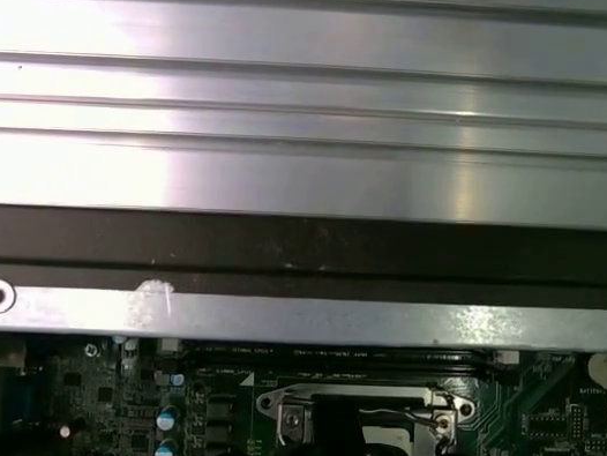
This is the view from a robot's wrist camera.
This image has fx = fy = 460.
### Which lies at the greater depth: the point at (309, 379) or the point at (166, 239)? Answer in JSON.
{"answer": "point at (309, 379)"}

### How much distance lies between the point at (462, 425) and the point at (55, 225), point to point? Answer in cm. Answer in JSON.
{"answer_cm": 20.7}

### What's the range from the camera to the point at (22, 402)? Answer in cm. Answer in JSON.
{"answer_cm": 20.2}

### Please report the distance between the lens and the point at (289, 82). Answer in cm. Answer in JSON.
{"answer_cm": 24.1}

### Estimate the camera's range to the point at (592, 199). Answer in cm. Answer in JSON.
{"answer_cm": 24.0}

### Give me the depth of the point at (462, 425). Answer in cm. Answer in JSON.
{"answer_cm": 21.3}

